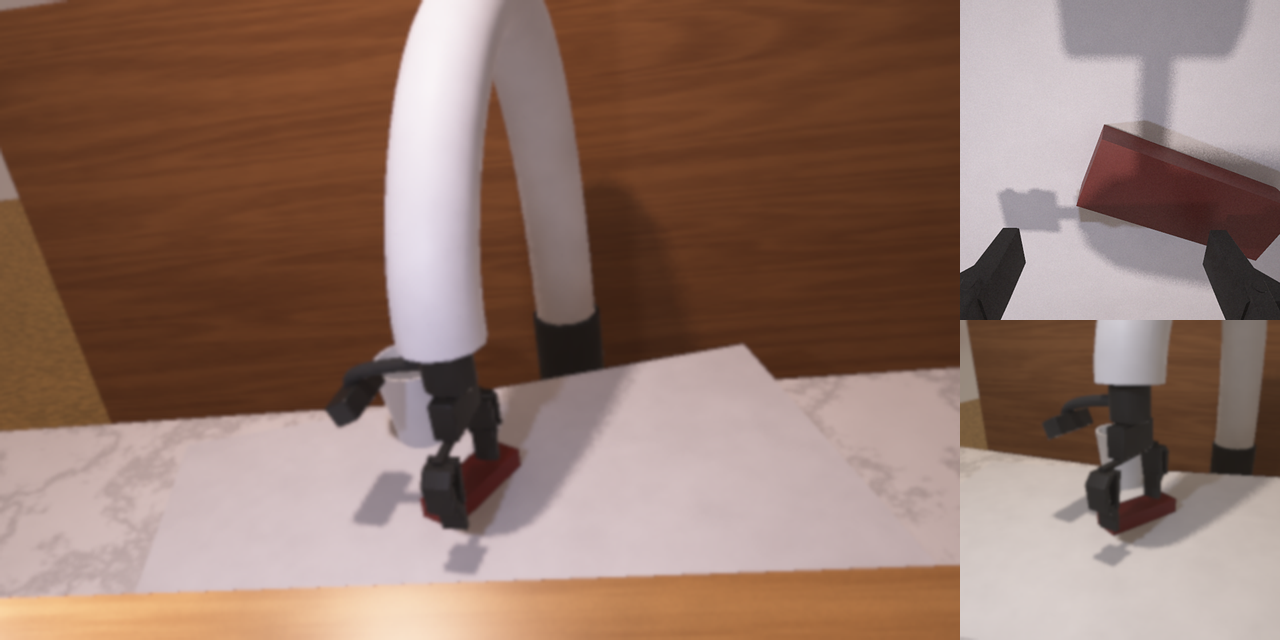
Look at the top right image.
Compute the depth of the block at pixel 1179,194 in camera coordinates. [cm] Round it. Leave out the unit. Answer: 12
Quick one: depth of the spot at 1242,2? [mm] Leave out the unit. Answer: 102
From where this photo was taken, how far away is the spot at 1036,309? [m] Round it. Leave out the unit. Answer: 0.19
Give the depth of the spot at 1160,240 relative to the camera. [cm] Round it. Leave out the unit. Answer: 16
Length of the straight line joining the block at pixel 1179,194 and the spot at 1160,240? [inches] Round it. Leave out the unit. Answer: 2
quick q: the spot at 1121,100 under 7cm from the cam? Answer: no
